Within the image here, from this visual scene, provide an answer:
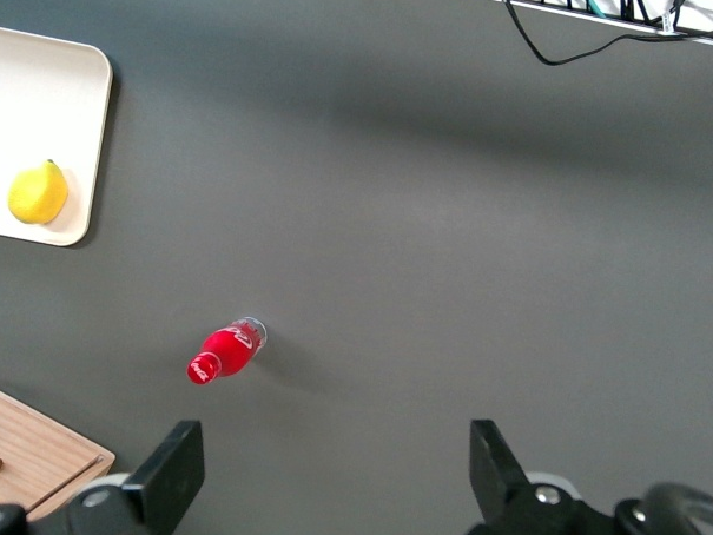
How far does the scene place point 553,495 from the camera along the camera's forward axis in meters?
0.10

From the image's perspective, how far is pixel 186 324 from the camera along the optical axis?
25.83 inches

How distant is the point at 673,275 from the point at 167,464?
711 millimetres

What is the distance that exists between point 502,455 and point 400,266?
0.53 meters

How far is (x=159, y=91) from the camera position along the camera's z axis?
24.79 inches

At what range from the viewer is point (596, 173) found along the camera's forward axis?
0.63 m

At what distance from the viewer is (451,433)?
2.187 feet

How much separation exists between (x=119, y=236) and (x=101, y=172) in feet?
0.29

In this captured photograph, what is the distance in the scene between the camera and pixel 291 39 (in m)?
0.62

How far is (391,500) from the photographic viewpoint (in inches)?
26.83

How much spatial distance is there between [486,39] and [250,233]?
405 millimetres

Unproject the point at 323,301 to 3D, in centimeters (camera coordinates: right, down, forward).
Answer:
(-4.6, 4.7, 65.1)

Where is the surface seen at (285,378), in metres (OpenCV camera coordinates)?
(-0.100, 0.158, 0.662)

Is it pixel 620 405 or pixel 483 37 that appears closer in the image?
pixel 483 37

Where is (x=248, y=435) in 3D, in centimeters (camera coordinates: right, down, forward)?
(-15.5, 24.1, 67.4)

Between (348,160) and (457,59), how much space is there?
7.68 inches

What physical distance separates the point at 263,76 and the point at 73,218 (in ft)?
1.06

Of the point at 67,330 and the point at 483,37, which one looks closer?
the point at 483,37

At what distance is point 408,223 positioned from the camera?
64.0 centimetres

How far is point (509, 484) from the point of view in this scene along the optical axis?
10.8cm
